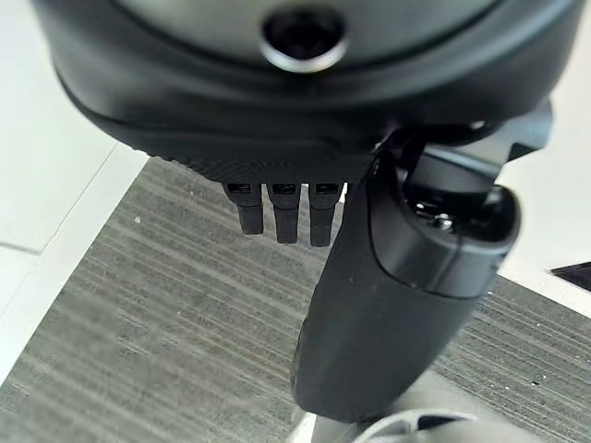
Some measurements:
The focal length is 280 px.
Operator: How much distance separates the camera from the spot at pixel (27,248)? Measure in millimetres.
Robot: That's 439 millimetres.
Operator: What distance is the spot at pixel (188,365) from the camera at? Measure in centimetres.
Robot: 52.1 centimetres, roughly.
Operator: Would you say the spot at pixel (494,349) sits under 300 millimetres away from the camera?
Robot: No.
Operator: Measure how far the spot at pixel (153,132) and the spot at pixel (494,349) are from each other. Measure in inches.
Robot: 27.0 inches
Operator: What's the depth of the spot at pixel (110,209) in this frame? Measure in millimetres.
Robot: Around 557 millimetres.
